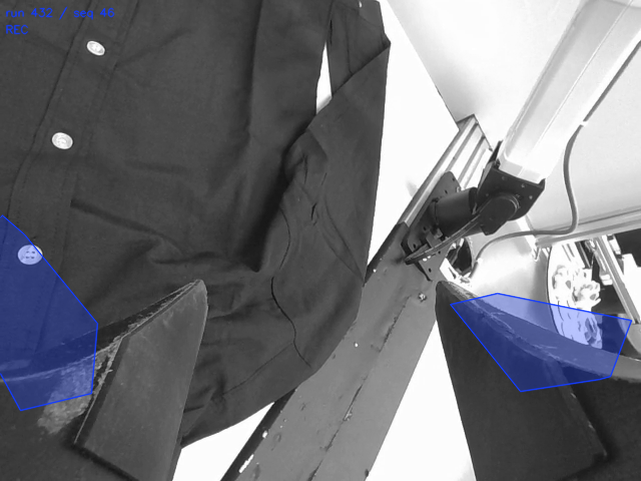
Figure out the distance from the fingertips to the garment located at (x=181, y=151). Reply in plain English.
8.8 inches from the fingertips.

